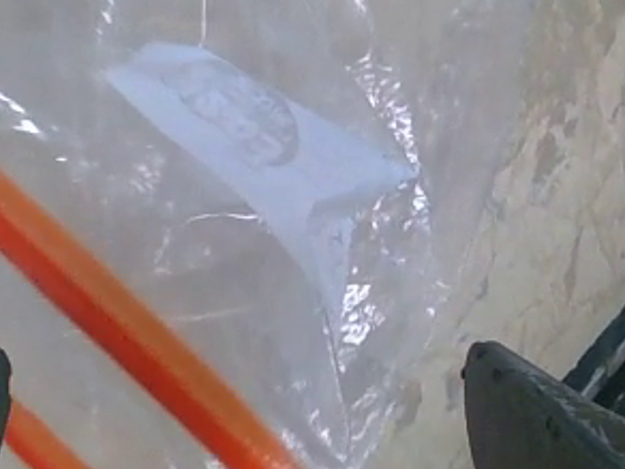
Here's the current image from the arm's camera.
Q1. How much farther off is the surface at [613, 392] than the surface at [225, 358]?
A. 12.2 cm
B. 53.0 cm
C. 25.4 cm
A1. A

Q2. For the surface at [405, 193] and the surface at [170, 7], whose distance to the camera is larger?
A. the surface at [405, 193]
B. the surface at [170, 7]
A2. A

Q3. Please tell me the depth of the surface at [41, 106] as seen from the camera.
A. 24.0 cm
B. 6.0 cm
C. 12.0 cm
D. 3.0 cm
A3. A

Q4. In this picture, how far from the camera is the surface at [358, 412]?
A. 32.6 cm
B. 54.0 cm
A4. A

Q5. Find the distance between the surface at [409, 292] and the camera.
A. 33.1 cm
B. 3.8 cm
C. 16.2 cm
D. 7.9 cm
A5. A

